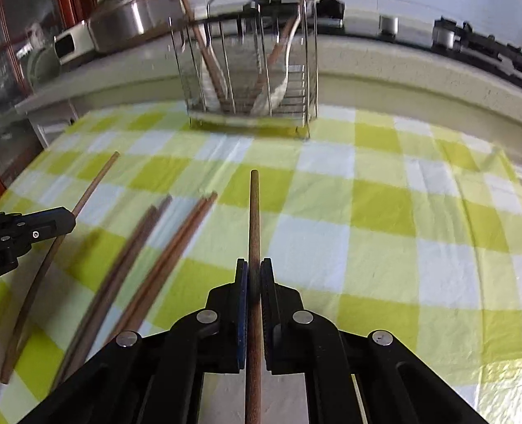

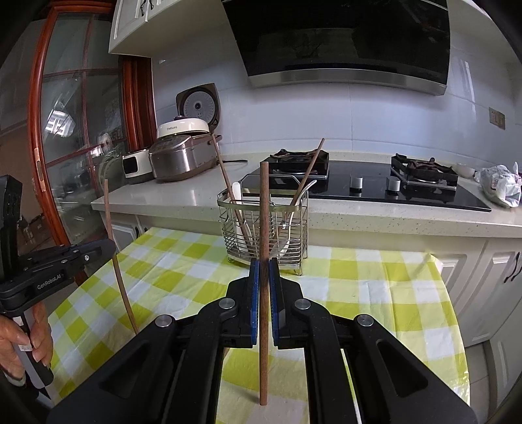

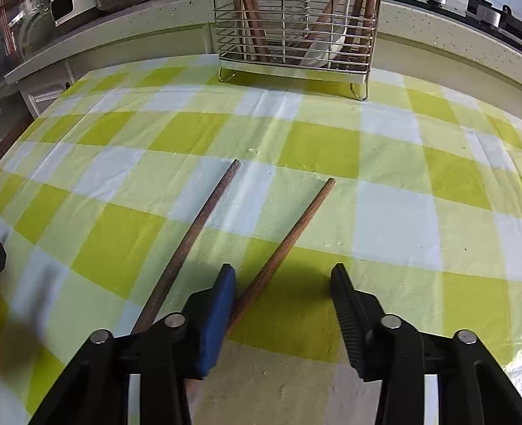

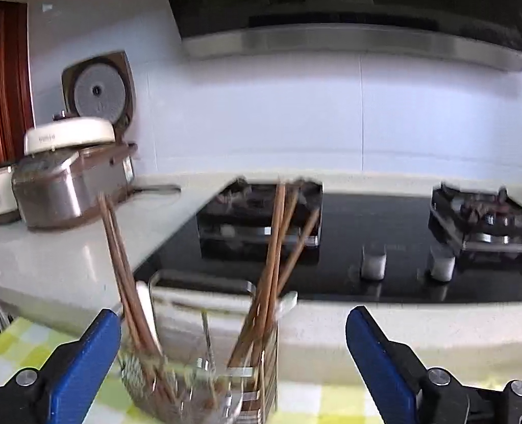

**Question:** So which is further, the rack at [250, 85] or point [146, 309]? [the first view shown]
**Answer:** the rack at [250, 85]

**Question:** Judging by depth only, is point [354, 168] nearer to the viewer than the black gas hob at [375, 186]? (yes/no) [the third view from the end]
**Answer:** no

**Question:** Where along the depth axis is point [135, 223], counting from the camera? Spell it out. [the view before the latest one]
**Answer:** sixteen centimetres

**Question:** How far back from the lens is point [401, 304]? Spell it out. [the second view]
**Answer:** twenty-five centimetres

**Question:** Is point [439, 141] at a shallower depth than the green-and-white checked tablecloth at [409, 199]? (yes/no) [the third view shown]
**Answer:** no

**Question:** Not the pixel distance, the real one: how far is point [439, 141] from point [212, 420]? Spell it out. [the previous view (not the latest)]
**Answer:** twenty-six centimetres

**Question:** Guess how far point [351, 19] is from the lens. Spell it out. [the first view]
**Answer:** forty-nine centimetres

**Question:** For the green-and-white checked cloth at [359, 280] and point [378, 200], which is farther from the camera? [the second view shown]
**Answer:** point [378, 200]

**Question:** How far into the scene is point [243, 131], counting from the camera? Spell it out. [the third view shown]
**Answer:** twenty-one centimetres

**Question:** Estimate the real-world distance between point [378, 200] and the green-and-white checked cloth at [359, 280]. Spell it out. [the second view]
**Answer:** nineteen centimetres

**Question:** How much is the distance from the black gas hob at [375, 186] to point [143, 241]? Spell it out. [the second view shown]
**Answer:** sixty-nine centimetres

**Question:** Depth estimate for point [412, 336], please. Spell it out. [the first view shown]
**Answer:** thirteen centimetres

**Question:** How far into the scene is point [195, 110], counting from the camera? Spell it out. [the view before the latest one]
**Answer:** twenty-three centimetres

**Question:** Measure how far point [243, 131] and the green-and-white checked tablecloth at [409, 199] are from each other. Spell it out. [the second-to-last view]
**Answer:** fourteen centimetres

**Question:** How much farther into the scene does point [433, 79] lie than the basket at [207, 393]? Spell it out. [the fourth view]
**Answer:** forty-seven centimetres

